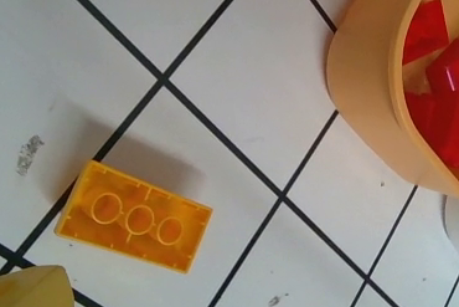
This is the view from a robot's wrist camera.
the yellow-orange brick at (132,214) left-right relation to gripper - Left
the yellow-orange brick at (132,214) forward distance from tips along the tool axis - 3.9 inches
